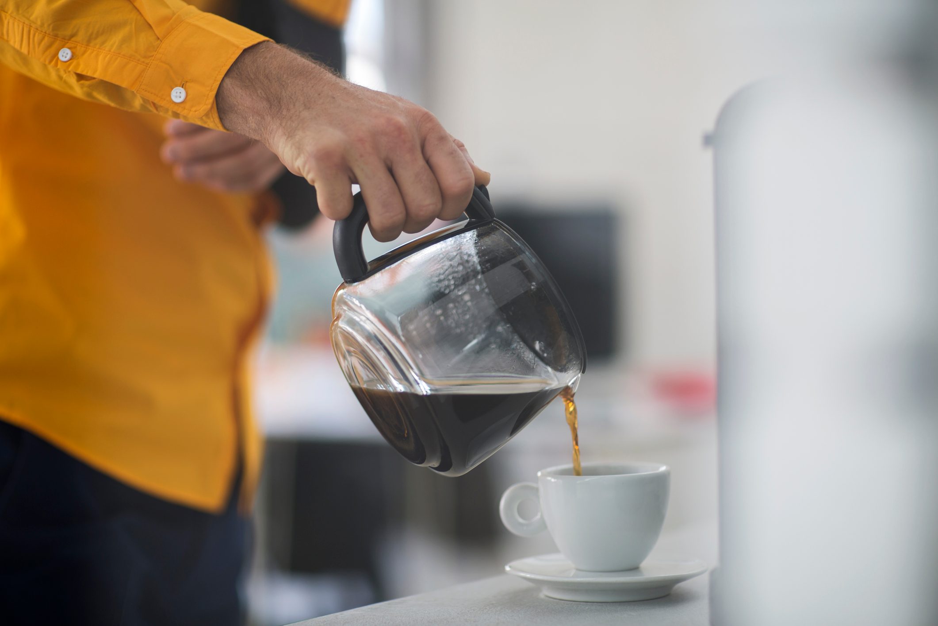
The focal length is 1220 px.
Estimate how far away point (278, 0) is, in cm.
128.1
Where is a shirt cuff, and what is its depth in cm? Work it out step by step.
Location: (195, 66)
Edges: (162, 107), (230, 21)
Span in the image = √((230 − 162)² + (107 − 21)²) = 110 px
True span ≈ 7.7 cm
Depth = focal length × true span / span in the image = 1220 × 7.7 / 110 = 85.4 cm
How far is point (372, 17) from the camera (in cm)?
347.0
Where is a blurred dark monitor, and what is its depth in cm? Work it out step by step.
Location: (578, 264)
Edges: (548, 207), (619, 345)
Span in the image = √((619 − 548)² + (345 − 207)²) = 155 px
True span ≈ 35.1 cm
Depth = focal length × true span / span in the image = 1220 × 35.1 / 155 = 276.3 cm
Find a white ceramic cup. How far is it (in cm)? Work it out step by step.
Location: (595, 512)
Edges: (499, 512), (666, 510)
Span in the image = √((666 − 499)² + (512 − 510)²) = 167 px
True span ≈ 12.0 cm
Depth = focal length × true span / span in the image = 1220 × 12.0 / 167 = 87.7 cm
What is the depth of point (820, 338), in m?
0.762
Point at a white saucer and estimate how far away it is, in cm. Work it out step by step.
Location: (604, 582)
Edges: (505, 569), (706, 570)
Span in the image = √((706 − 505)² + (570 − 569)²) = 201 px
True span ≈ 13.9 cm
Depth = focal length × true span / span in the image = 1220 × 13.9 / 201 = 84.4 cm
